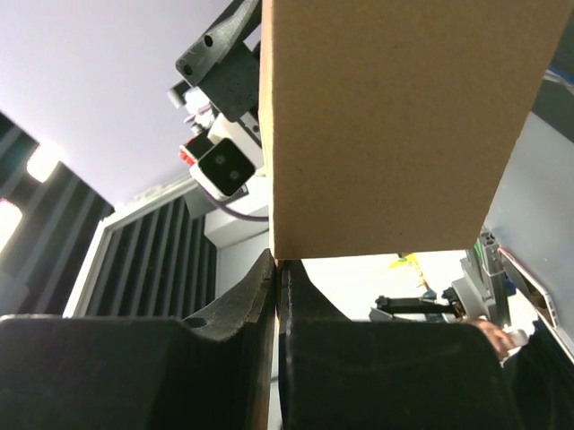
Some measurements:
<question>how about the spot at (15, 196), is it farther than 1 metre from the camera
Return a boolean.</question>
<answer>true</answer>
<question>Estimate depth: the spot at (261, 336). [m]</question>
<answer>0.040 metres</answer>
<question>How far is the spot at (202, 350) away from the spot at (261, 336) (m)?</question>
<answer>0.007 metres</answer>
<question>So is the spot at (39, 206) further from the camera than 4 metres, would you say? Return a boolean.</question>
<answer>false</answer>
<question>Quick one: depth of the spot at (503, 35) (m)?</question>
<answer>0.080 metres</answer>
